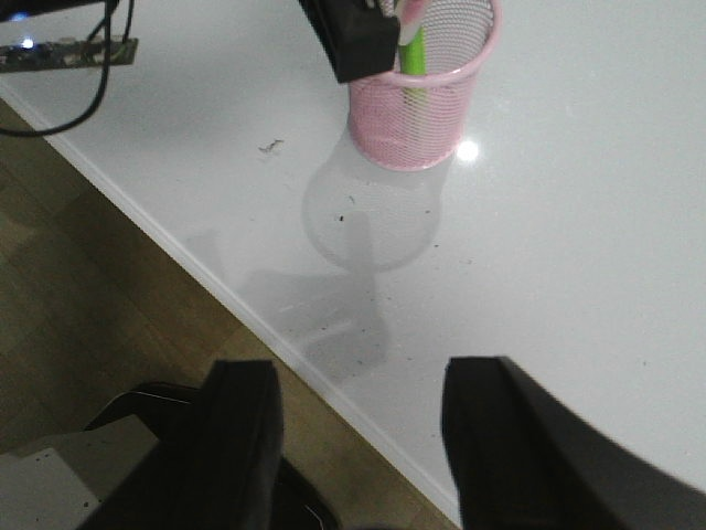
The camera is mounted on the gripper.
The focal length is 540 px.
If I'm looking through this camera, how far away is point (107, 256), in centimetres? Depth: 125.7 centimetres.
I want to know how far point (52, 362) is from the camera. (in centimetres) Estimated at 117.3 centimetres.
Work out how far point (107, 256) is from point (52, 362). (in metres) Roughly 0.254 metres.
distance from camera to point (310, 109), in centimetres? Approximately 39.4 centimetres.
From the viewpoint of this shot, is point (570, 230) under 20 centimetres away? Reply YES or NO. NO.
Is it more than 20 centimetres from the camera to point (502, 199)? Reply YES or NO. YES.
